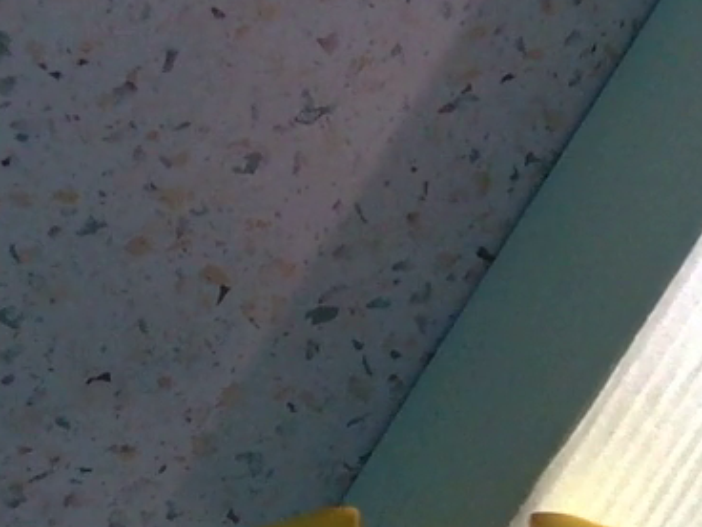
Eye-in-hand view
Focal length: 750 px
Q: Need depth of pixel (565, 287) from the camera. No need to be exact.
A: 0.10 meters
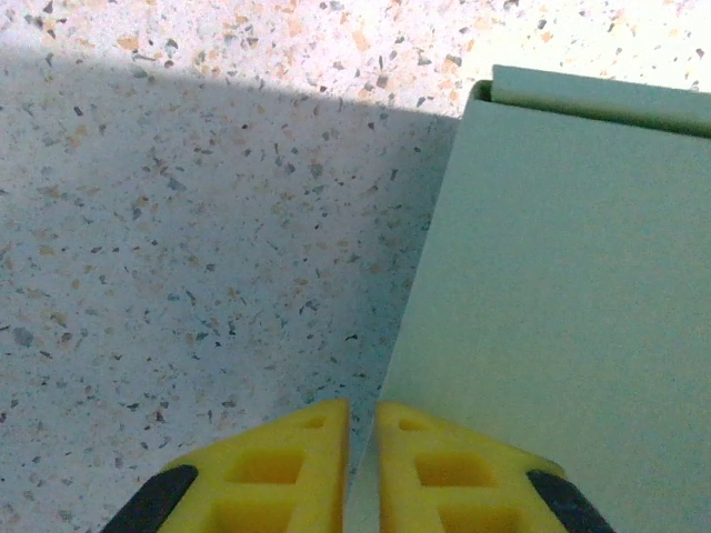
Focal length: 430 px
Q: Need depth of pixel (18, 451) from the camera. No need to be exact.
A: 0.11 meters
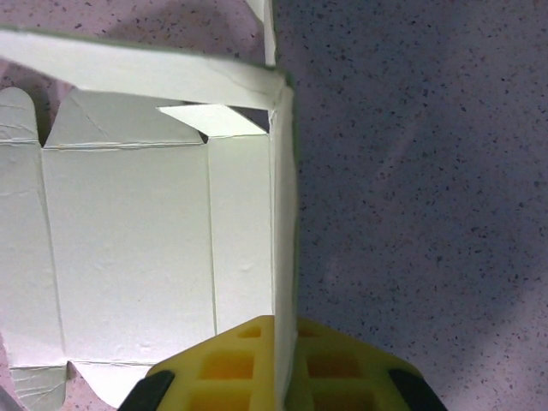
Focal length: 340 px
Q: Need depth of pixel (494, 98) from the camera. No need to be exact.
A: 0.22 meters
